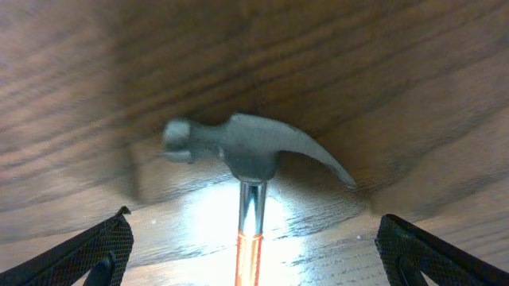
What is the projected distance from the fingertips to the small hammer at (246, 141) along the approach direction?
Around 14mm.

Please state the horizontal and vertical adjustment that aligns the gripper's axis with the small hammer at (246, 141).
2mm to the left, then 32mm up.

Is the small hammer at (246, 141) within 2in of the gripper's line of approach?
Yep.

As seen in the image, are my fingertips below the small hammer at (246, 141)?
Yep.

